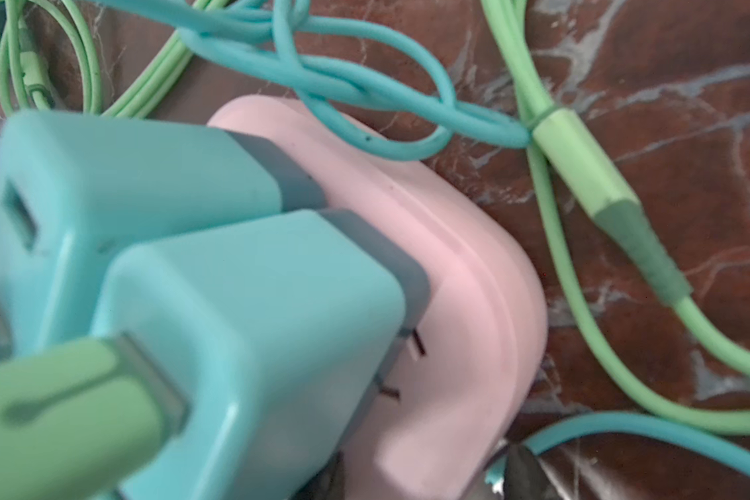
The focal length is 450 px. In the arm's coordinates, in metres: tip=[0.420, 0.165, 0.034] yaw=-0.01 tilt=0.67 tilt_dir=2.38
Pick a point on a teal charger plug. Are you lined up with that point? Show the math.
Teal charger plug: at (101, 183)
Spot straight below the gripper: (413, 465)
Offset right in the picture ≈ -0.019 m
Offset up in the picture ≈ 0.055 m
Picture right, in the arm's axes = (cos(yaw), sin(yaw)) = (cos(-0.01), sin(-0.01)) = (1.000, -0.010)
Picture up, in the arm's axes = (-sin(yaw), cos(yaw)) = (0.010, 1.000)
Move = offset right × picture right + offset up × picture up = -0.019 × (1.000, -0.010) + 0.055 × (0.010, 1.000) = (-0.018, 0.055) m
Target = tip + move = (0.420, 0.165) + (-0.018, 0.055) = (0.402, 0.220) m
Length of the move = √((-0.018)² + 0.055²) = 0.058 m
Lined up (within 0.02 m)? 0.058 ≥ 0.02, so no
